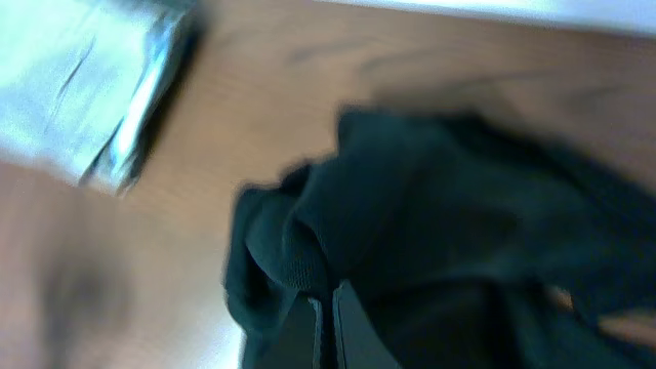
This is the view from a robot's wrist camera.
Ranking the spot at pixel column 566, row 186 and the spot at pixel column 30, row 38 by depth, the farther comes out as the spot at pixel column 30, row 38.
Looking at the spot at pixel column 325, row 17 and the spot at pixel column 463, row 332, the one further back is the spot at pixel column 325, row 17.
Of the spot at pixel column 587, row 254 and the spot at pixel column 50, row 112, the one farther from the camera is the spot at pixel column 50, row 112.
A straight line from the spot at pixel column 30, row 38 to the spot at pixel column 50, row 112 would be 10.3 cm long.
The spot at pixel column 603, row 182 lies at roughly 32.6 cm from the camera.
Straight-line distance, the spot at pixel column 463, row 332 to the spot at pixel column 587, row 254: 13.8 cm.
